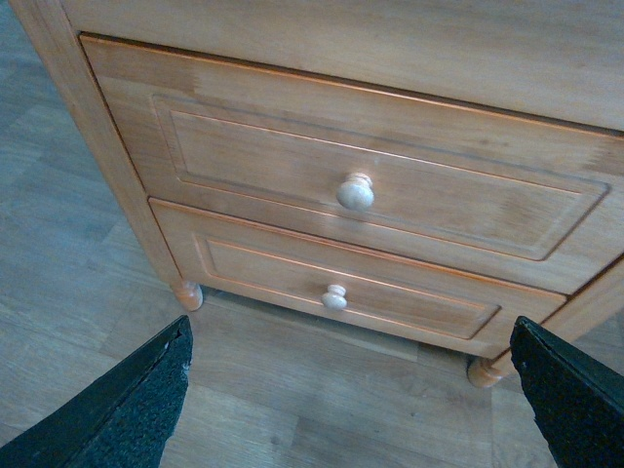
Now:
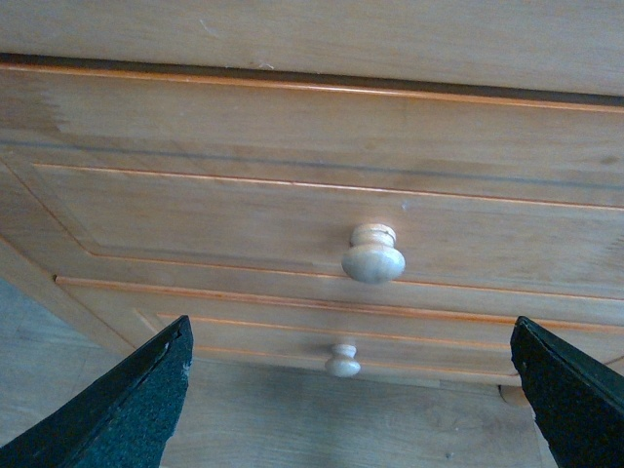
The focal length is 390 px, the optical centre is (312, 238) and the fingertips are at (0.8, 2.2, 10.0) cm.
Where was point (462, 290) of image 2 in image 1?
[418, 237]
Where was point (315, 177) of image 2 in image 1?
[326, 136]
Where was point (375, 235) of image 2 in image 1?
[358, 179]
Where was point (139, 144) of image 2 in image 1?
[233, 104]
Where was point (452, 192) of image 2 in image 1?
[403, 154]
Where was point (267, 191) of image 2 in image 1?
[298, 142]
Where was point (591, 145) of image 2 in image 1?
[473, 131]
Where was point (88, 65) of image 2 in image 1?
[222, 59]
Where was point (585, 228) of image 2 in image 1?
[484, 190]
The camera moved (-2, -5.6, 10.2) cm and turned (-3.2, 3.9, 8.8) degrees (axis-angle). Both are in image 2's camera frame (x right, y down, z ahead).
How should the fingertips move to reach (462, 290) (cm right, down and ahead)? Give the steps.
Match in image 1: (418, 237)
Lens distortion: small
Without the rotation = (418, 237) rotated by (3.2, -3.9, -8.8) degrees = (387, 201)
Parallax in y = 201 - 290 = -89 px
Pixels from centre = 201 - 238 = -37 px
Depth = (focal length * move down - pixels from centre * move ahead) / parallax = (390 * (-5.6) - (-37) * 10.2) / (-89) = (-2184 - (-377.4)) / (-89) = -1806.6 / (-89) = 20.3 cm
Right of the camera = (x - centre x) * depth / focal length = (462 - 312) * 20.3 / 390 = 7.8 cm
Down from the camera = (y - centre y) * depth / focal length = (290 - 238) * 20.3 / 390 = 2.7 cm
Offset = (right, down, depth) - fingertips = (7.8, 2.7, 20.3) - (0.8, 2.2, 10.0) = (7.0, 0.5, 10.3) cm
Would closing now pinch that exact spot? no
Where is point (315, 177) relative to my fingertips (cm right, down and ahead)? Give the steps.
Match in image 1: (326, 136)
Lens distortion: small
Without the rotation = (326, 136) rotated by (3.2, -3.9, -8.8) degrees = (282, 113)
Parallax in y = 113 - 177 = -64 px
Pixels from centre = 113 - 238 = -125 px
Depth = (focal length * move down - pixels from centre * move ahead) / parallax = (390 * (-5.6) - (-125) * 10.2) / (-64) = (-2184 - (-1275)) / (-64) = -909 / (-64) = 14.2 cm
Right of the camera = (x - centre x) * depth / focal length = (315 - 312) * 14.2 / 390 = 0.1 cm
Down from the camera = (y - centre y) * depth / focal length = (177 - 238) * 14.2 / 390 = -2.2 cm
Offset = (right, down, depth) - fingertips = (0.1, -2.2, 14.2) - (0.8, 2.2, 10.0) = (-0.7, -4.4, 4.2) cm
Would closing now pinch that exact spot? no
